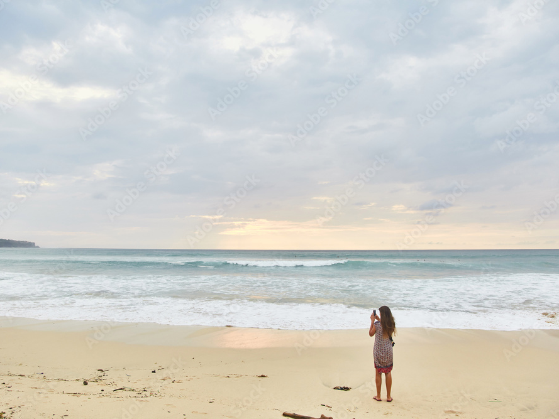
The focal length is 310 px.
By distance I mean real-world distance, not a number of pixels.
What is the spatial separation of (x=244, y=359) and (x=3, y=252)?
81416 mm

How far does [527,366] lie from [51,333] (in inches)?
476

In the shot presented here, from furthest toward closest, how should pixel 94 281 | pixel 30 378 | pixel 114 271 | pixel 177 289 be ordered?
pixel 114 271 > pixel 94 281 > pixel 177 289 > pixel 30 378

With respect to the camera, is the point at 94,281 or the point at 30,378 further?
the point at 94,281

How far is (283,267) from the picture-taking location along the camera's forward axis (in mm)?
35076

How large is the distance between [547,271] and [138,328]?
32807 mm

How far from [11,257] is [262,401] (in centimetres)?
6124

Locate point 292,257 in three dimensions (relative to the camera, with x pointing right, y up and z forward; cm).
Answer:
(260, -994, 6315)

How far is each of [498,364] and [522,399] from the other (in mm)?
1817

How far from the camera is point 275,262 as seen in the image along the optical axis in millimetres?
42330

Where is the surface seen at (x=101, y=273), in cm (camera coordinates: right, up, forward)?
(-1445, -527, 2513)

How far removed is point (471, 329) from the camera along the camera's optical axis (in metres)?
9.49

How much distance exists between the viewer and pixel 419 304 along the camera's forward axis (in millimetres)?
12935

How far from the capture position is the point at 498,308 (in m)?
12.3

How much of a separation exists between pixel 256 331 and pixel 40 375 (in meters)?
5.01

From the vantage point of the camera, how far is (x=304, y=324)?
9823 mm

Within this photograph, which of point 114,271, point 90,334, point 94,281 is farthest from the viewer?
point 114,271

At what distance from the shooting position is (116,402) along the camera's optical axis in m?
4.62

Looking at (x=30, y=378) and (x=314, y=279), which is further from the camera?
(x=314, y=279)

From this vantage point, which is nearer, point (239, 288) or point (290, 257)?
point (239, 288)

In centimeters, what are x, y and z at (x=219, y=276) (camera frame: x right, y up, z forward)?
(-464, -524, 2401)

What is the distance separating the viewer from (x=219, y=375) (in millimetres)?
5979

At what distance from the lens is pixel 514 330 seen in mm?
9429
